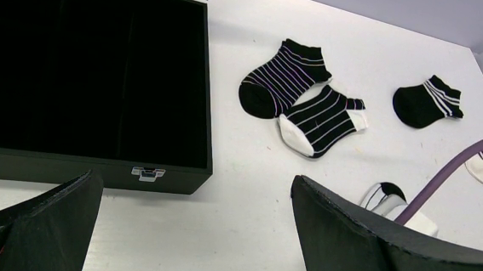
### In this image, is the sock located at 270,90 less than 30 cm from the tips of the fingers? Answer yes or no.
no

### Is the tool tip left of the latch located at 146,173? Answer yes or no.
no

